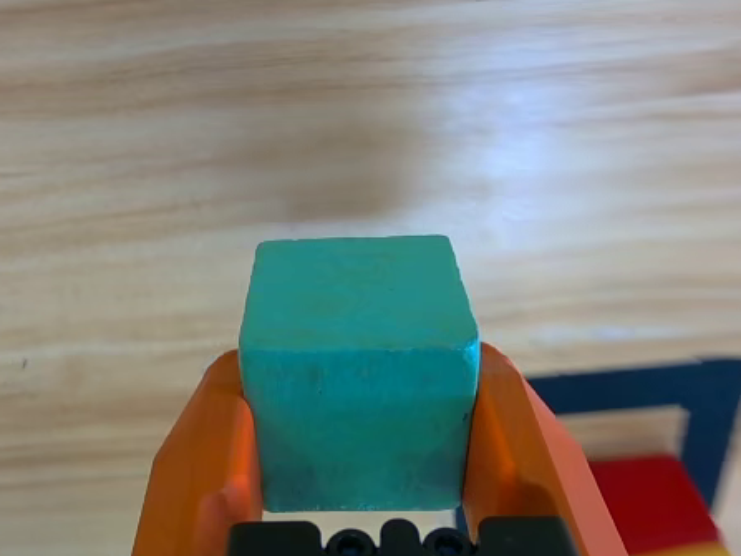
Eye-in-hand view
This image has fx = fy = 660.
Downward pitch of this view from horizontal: 64 deg
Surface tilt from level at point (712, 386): 0 deg
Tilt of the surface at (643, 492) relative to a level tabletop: 80 deg
